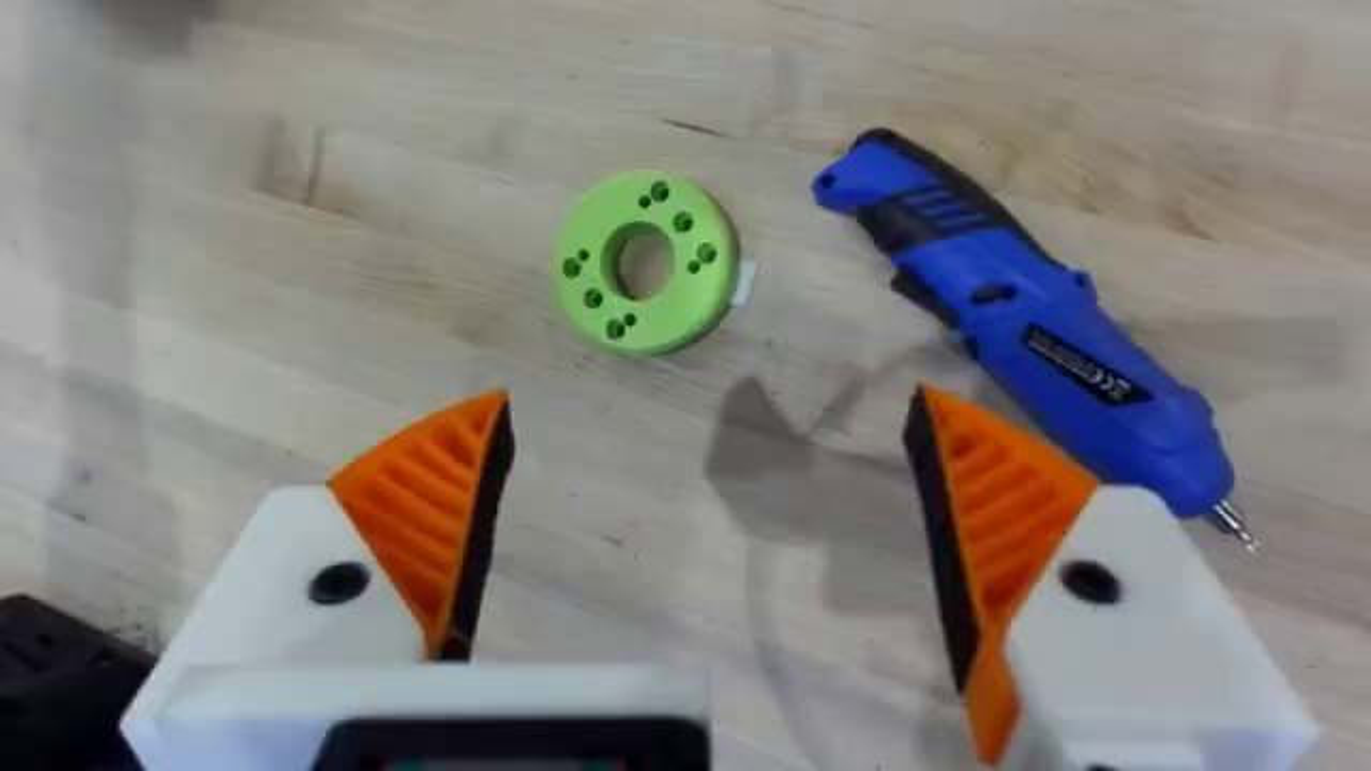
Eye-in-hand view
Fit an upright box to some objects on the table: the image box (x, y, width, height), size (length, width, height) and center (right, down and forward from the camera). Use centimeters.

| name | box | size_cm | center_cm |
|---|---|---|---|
| green plastic ring | [553, 169, 184, 184] | [8.9, 8.6, 2.1] | [-1.8, -5.9, 38.4] |

